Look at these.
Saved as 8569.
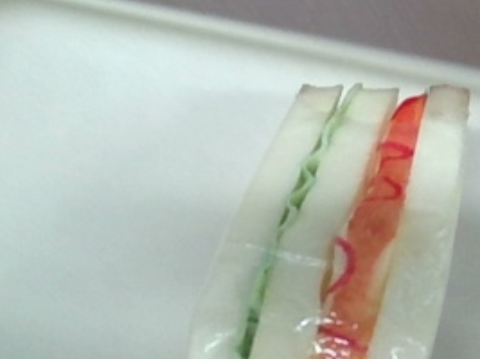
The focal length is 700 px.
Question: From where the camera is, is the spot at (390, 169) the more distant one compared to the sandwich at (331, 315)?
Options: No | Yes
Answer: Yes

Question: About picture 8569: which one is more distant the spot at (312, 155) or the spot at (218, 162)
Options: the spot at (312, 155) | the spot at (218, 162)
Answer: the spot at (218, 162)

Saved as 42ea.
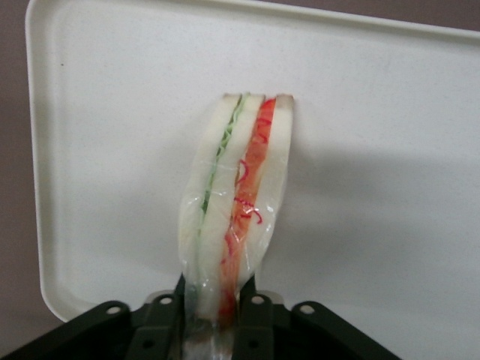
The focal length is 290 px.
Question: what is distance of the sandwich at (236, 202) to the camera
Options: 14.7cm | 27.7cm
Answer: 14.7cm

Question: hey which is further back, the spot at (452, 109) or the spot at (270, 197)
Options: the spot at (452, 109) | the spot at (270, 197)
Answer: the spot at (452, 109)

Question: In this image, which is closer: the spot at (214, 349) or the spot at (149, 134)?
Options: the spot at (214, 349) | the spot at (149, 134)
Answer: the spot at (214, 349)

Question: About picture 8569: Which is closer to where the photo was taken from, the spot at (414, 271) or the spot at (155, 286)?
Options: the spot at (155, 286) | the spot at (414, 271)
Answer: the spot at (414, 271)

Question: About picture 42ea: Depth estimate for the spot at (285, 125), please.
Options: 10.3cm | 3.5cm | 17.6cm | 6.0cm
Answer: 17.6cm

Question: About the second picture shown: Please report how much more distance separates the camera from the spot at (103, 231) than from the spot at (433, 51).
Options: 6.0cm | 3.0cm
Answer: 6.0cm

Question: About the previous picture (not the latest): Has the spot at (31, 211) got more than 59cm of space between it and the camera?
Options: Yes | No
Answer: No

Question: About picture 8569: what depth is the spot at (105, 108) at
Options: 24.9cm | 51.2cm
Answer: 24.9cm

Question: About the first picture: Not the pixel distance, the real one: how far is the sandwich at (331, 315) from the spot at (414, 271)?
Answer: 2.1cm

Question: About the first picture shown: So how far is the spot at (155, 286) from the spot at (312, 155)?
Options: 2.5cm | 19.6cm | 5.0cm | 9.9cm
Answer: 9.9cm

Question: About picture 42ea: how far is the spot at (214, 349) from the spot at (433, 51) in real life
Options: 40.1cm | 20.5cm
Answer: 20.5cm

